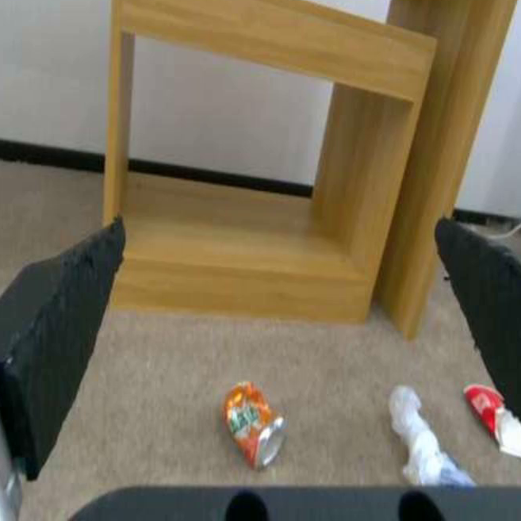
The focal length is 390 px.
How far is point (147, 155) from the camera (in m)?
1.25
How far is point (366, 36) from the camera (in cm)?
69.7
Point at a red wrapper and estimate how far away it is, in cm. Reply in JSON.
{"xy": [496, 422], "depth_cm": 67.5}
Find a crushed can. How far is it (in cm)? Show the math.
Pixel: (255, 433)
Endpoints: (233, 440), (271, 408)
Size in pixels = √((271 − 233)² + (440 − 408)²) = 50 px
Actual size ≈ 7.7 cm
Depth = focal length × actual size / size in pixels = 390 × 7.7 / 50 = 60.1 cm
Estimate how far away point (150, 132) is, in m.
1.23
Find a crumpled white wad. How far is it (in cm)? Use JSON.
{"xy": [416, 438], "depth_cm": 58.5}
